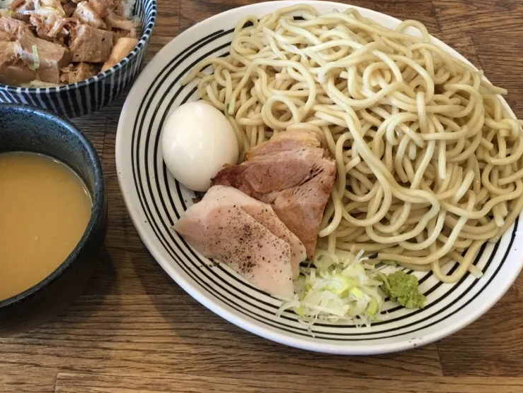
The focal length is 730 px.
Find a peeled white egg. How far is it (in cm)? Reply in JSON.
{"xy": [197, 144], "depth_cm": 40.5}
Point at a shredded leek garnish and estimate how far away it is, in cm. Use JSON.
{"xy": [337, 290], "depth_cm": 37.3}
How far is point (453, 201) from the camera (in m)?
0.407
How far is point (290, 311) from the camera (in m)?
0.372
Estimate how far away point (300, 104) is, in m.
0.432
